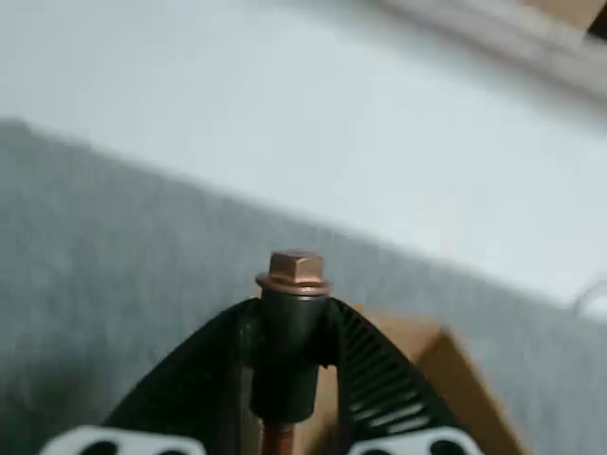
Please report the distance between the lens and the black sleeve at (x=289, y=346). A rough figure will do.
Estimated at 0.12 metres.

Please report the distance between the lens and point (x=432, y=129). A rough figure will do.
Estimated at 0.42 metres.

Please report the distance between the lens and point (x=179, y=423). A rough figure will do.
Estimated at 0.08 metres.

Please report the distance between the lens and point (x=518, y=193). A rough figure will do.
Estimated at 0.45 metres.

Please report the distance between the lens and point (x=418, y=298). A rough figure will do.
Estimated at 0.42 metres.

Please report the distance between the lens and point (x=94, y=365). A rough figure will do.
Estimated at 0.23 metres.

